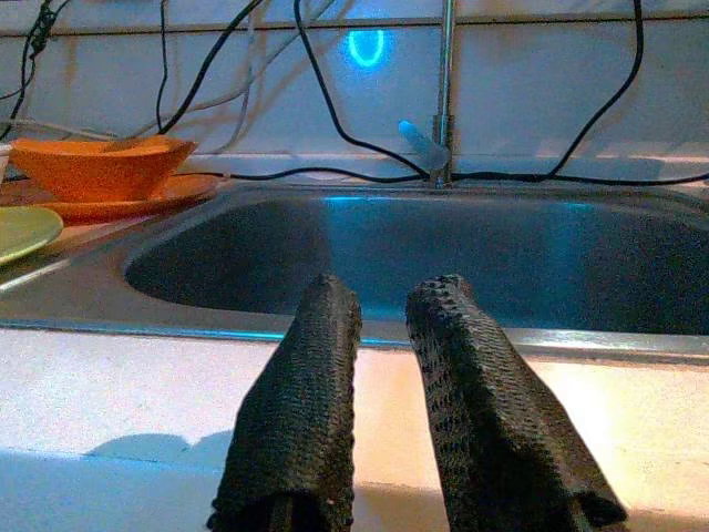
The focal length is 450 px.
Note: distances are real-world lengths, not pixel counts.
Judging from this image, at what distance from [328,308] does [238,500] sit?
0.037 metres

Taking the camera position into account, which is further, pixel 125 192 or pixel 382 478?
pixel 125 192

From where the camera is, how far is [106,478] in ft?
0.381

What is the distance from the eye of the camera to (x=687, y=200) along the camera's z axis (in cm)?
46.9

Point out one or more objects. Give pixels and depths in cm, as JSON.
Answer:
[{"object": "tap", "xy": [443, 89], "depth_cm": 51.8}]

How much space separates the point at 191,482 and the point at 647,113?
633 millimetres

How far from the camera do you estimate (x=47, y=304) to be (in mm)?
214

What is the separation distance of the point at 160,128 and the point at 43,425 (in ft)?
1.807

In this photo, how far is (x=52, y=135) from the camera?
0.641 meters

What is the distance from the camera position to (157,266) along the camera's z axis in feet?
1.083

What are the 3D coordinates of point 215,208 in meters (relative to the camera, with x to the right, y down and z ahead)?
(-0.141, -0.051, 0.451)

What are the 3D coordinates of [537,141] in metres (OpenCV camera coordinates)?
(0.237, -0.152, 0.566)

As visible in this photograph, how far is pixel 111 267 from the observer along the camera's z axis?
0.894 ft

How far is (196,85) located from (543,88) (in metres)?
0.420

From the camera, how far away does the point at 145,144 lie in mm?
518

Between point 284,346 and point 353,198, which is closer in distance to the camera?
point 284,346

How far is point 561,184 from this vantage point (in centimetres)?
55.7

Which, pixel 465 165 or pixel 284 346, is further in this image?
pixel 465 165
